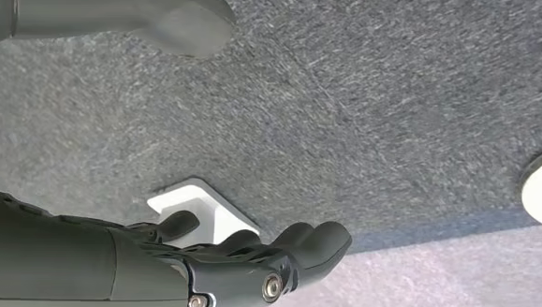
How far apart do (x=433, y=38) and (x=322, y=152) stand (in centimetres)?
40.8

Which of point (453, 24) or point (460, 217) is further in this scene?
point (460, 217)

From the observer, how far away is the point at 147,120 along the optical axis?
47.87 inches

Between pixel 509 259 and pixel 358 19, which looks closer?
pixel 358 19

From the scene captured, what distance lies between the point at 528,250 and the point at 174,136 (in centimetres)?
104.6

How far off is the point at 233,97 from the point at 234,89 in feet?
0.091

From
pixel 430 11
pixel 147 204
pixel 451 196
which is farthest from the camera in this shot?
pixel 147 204

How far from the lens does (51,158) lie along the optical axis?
1.531 meters

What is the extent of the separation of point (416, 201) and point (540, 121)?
0.374m

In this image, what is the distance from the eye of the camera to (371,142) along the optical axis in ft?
3.458

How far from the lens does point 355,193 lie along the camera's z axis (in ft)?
3.971

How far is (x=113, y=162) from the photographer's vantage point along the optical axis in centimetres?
142.4

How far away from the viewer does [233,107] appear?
3.555 feet

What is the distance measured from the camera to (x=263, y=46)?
93.0 centimetres

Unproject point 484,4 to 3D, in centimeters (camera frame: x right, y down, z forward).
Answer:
(36.8, -25.9, 75.4)

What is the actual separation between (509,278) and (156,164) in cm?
115.5

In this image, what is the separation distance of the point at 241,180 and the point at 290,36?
538 mm

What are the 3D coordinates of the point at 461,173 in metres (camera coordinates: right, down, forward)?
(0.459, 0.049, 1.055)

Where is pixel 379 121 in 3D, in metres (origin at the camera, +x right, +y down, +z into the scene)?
(0.250, -0.075, 0.999)

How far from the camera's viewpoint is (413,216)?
121.9 centimetres

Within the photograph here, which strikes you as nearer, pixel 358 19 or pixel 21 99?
pixel 358 19

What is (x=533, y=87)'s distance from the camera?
84.5 cm

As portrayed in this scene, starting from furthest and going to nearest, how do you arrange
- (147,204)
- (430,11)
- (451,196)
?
(147,204) > (451,196) > (430,11)
